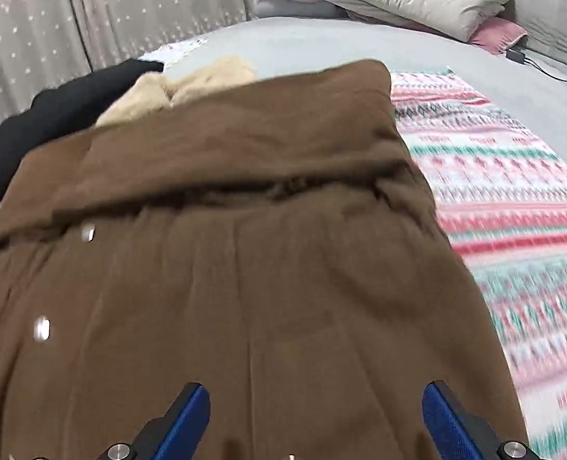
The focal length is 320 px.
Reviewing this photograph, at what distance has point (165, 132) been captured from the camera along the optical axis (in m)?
0.363

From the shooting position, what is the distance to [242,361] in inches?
6.27

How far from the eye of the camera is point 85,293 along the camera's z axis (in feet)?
0.698

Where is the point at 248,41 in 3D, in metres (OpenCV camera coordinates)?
(-0.130, -0.634, 0.940)

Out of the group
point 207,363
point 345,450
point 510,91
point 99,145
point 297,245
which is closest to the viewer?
point 345,450

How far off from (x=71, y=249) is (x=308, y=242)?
22.2cm

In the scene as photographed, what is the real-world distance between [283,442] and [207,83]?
44.6 cm

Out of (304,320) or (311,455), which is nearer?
(311,455)

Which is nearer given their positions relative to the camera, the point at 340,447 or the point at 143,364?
the point at 340,447

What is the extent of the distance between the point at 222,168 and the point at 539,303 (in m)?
0.278

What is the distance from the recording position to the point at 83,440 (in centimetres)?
13.1

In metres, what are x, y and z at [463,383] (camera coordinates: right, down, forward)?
(0.092, 0.075, 0.132)

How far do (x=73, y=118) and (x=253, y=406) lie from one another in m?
0.684

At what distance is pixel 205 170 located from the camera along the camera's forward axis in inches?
11.09

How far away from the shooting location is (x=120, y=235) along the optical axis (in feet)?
0.834

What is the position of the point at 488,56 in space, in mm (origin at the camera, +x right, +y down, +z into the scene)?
(604, -599, 766)

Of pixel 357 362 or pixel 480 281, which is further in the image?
pixel 480 281

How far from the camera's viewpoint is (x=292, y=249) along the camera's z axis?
0.680ft

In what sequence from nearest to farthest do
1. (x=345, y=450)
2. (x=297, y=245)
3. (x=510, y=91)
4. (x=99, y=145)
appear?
(x=345, y=450)
(x=297, y=245)
(x=99, y=145)
(x=510, y=91)

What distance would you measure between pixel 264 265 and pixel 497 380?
6.01 inches

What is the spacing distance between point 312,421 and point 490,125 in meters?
0.439

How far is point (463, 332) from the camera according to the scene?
148 mm

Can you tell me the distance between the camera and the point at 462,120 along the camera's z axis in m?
0.377
